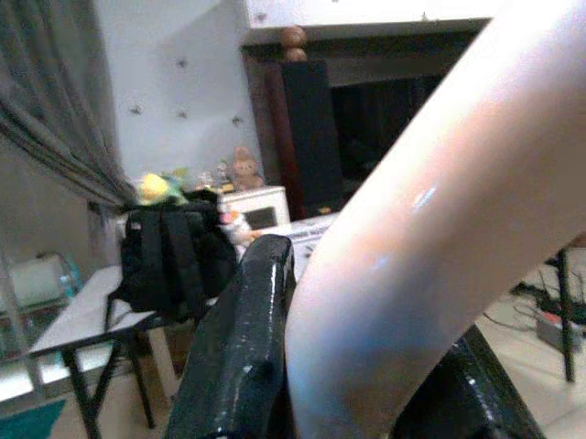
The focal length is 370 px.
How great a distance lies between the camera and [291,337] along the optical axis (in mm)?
62

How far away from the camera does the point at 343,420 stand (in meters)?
0.06

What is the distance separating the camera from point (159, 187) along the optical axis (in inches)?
30.22

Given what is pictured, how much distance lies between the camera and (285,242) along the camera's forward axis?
0.305 feet

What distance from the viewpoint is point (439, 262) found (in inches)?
2.38

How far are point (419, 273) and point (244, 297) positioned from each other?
0.03 metres

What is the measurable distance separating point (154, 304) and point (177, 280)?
6.4cm

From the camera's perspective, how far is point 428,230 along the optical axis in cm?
6.0

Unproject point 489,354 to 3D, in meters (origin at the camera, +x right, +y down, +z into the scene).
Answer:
(0.036, 0.025, 0.067)

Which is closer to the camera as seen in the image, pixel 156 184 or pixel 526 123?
pixel 526 123

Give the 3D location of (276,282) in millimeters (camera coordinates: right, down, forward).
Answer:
(-3, 13, 70)

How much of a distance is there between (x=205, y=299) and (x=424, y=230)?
0.76 m

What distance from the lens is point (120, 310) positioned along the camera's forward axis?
853 millimetres

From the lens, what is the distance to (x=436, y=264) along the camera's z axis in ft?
0.20

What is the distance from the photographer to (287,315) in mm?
66

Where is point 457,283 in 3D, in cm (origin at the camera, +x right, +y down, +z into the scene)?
(2.7, 1.2, 6.1)

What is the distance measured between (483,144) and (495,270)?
0.069ft

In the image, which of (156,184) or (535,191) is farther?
(156,184)

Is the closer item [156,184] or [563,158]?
[563,158]

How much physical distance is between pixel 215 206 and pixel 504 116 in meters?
0.82
